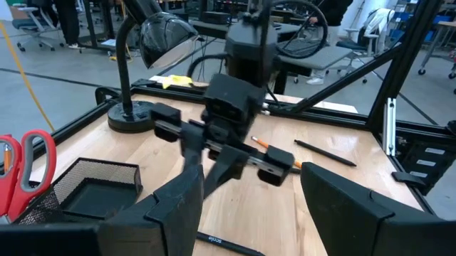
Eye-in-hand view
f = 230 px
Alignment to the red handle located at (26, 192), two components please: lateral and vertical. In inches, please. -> Left by 9.3 inches / down by 3.7 inches
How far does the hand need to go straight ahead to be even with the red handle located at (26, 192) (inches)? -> 4.6 inches
